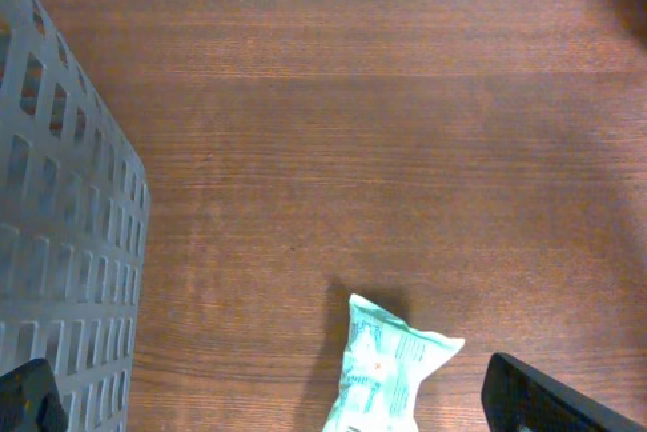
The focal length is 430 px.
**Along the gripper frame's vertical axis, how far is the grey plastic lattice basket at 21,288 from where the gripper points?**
down: 0.027 meters

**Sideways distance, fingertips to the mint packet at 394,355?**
right: 0.087 meters

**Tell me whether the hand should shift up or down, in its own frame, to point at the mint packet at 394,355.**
down

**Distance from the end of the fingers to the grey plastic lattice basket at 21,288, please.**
about 0.129 meters

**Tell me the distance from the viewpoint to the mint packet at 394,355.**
about 0.308 meters

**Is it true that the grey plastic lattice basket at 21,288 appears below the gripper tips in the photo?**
no

